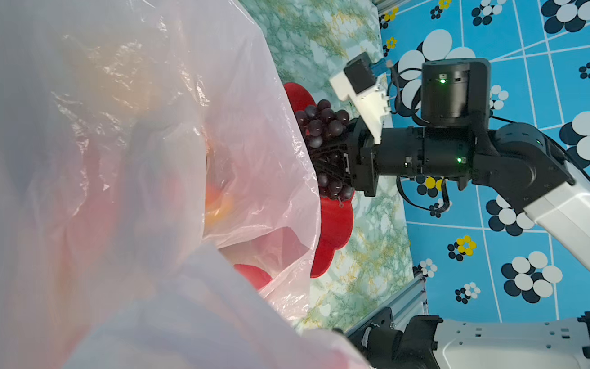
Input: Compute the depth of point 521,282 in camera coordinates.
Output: 26.6 in
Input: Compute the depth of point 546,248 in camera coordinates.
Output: 25.1 in
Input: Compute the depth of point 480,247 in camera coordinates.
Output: 28.8 in
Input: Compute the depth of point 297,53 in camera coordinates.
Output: 21.3 in
